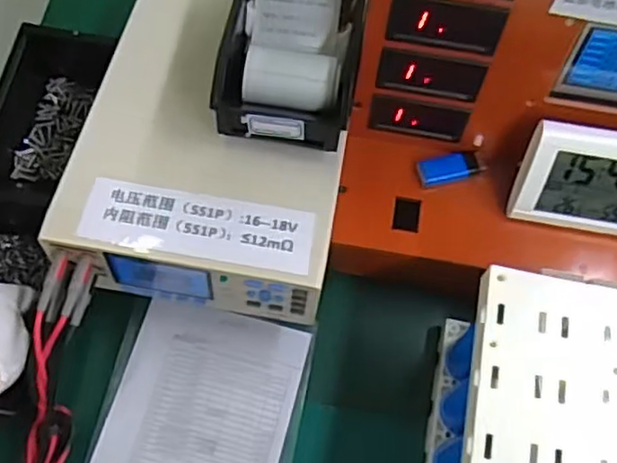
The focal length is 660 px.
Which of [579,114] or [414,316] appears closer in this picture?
[579,114]

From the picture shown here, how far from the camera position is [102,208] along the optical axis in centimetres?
50.4

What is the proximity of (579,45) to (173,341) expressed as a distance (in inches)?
16.12

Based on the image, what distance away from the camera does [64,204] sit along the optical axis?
505mm

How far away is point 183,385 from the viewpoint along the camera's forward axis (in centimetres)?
57.9

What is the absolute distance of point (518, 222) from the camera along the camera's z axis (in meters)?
0.562

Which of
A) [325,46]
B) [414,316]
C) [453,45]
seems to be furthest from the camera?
[414,316]

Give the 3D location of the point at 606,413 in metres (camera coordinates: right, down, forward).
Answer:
(0.187, 0.113, 0.423)

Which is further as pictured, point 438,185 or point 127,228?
point 438,185

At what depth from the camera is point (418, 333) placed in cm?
61.1

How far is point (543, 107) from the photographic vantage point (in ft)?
1.659

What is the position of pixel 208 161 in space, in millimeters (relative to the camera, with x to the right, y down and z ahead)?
(-81, -57, 539)

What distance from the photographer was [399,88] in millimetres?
524

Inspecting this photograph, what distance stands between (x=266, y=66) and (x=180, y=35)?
12.5 cm

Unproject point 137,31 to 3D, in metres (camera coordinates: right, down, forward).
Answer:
(-0.156, -0.184, 0.601)

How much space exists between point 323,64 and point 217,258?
0.570 feet

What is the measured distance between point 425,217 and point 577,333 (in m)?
0.162

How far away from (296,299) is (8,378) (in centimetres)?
22.1

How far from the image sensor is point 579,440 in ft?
1.365

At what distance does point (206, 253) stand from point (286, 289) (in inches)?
2.58

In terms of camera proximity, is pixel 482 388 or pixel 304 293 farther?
pixel 304 293

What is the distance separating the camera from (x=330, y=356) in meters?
0.592

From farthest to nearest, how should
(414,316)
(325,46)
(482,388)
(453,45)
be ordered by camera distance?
1. (414,316)
2. (325,46)
3. (453,45)
4. (482,388)
